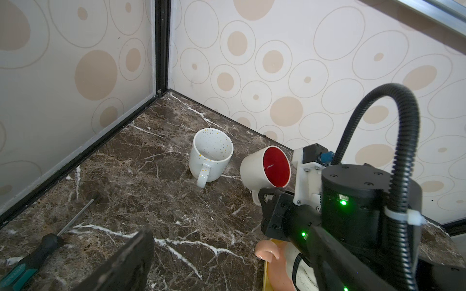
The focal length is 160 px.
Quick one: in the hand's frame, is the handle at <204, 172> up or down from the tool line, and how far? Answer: Down by 9.4 cm.
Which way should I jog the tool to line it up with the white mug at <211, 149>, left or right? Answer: Left.
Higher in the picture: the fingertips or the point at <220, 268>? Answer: The fingertips.
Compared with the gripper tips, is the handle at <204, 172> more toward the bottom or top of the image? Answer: Top.
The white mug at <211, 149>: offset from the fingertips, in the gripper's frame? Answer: Left by 4.7 cm, then down by 11.2 cm, then forward by 31.4 cm.
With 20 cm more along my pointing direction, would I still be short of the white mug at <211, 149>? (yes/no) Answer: Yes.
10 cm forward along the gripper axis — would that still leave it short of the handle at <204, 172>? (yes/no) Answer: Yes.
